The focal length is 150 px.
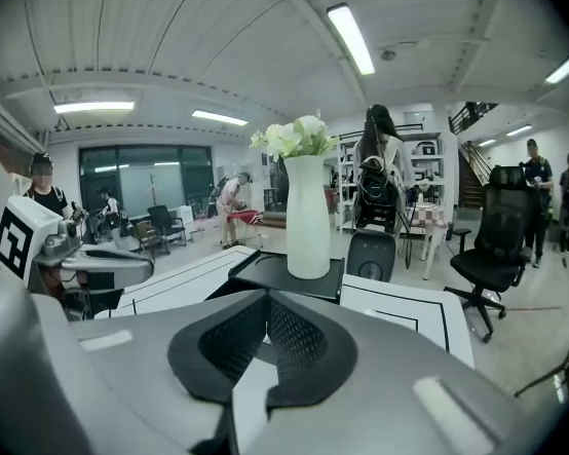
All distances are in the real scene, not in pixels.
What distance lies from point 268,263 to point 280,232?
3.340m

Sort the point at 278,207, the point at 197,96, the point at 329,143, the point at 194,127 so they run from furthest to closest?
the point at 278,207, the point at 194,127, the point at 197,96, the point at 329,143

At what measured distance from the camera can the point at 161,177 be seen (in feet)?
10.349

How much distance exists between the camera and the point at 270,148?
25.7cm

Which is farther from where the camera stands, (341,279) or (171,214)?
(171,214)

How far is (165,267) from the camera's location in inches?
84.27

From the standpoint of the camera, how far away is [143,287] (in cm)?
37.1

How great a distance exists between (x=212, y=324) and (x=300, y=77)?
10.477 ft

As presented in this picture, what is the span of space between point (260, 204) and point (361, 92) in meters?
3.967

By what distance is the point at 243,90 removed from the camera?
7.071ft

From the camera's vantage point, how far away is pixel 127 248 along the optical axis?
7.778ft

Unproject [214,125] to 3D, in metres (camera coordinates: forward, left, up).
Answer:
(3.367, 1.832, 2.697)

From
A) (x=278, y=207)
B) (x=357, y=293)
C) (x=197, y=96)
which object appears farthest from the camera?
(x=278, y=207)

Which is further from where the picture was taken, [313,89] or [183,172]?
[183,172]

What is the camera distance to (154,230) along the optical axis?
8.405 feet

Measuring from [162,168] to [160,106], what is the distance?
1.696 meters

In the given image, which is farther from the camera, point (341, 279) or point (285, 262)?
point (285, 262)

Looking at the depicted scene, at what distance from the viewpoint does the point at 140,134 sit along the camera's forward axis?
7.952 feet

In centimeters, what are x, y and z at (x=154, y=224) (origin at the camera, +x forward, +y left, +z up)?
(259.6, 268.6, 2.9)

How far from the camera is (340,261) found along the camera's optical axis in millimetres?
366

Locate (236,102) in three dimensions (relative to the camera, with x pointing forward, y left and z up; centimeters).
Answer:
(234.6, 87.4, 239.3)

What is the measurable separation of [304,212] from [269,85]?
3.089 meters

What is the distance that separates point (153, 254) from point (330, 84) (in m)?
4.725
